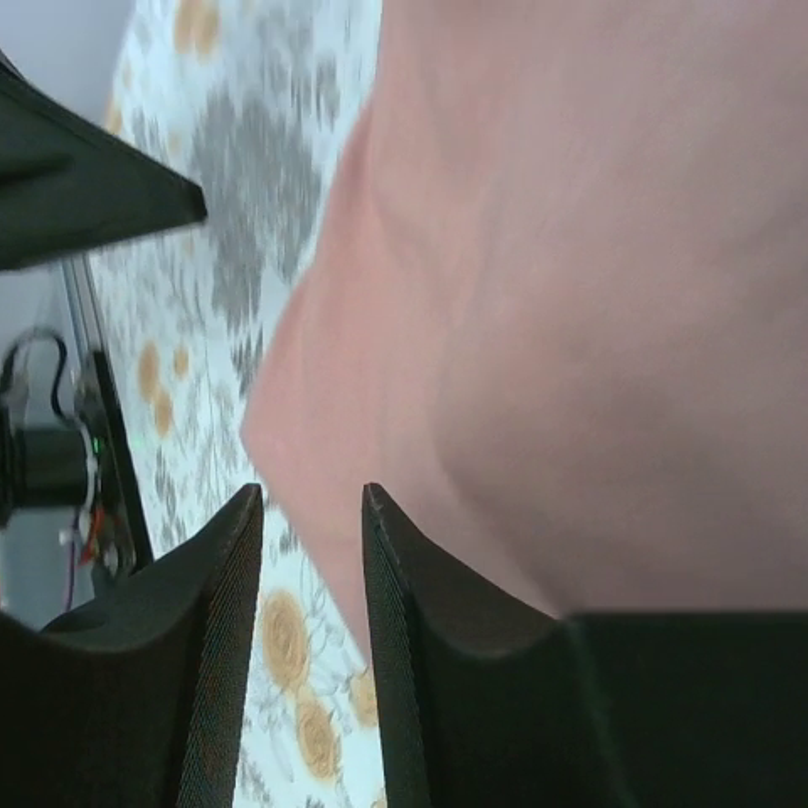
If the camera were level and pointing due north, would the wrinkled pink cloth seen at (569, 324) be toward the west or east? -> East.
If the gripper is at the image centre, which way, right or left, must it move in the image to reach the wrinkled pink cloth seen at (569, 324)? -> Right.
